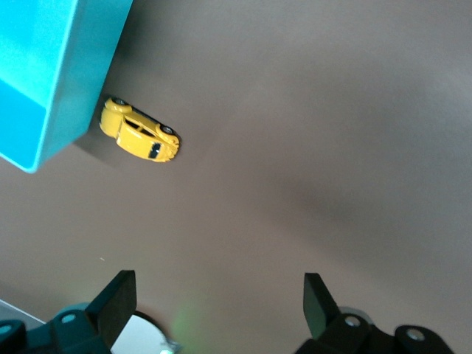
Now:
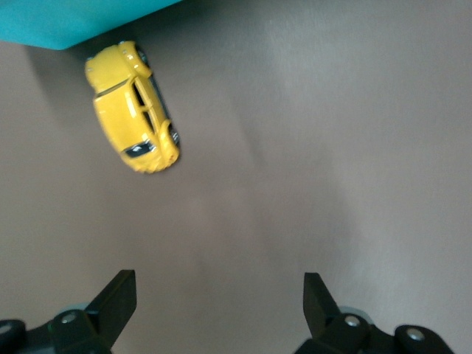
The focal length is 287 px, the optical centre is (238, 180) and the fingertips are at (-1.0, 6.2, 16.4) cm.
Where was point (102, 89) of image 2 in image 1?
[116, 135]
